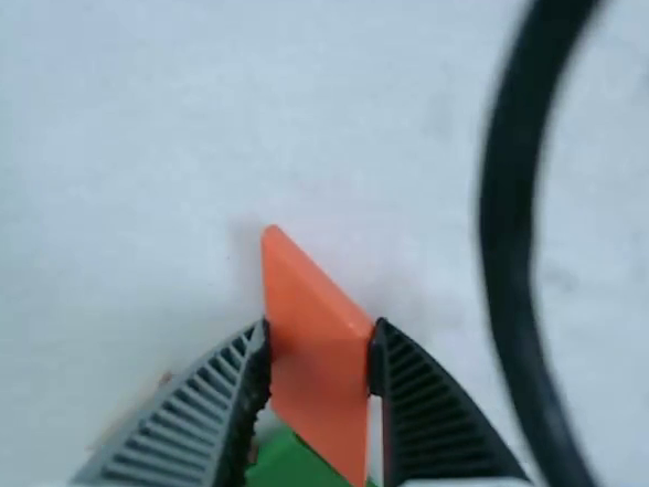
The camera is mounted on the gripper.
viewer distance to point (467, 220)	0.118 m
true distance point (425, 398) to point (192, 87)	0.081 m
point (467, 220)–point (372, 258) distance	0.024 m
